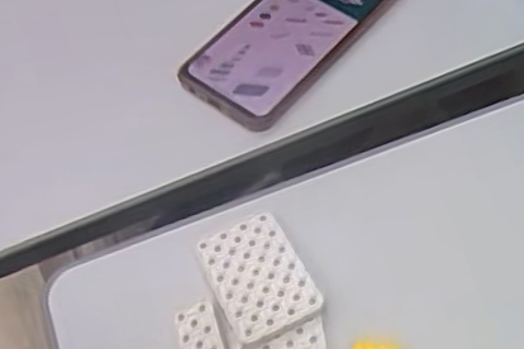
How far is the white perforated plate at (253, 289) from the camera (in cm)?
41.6
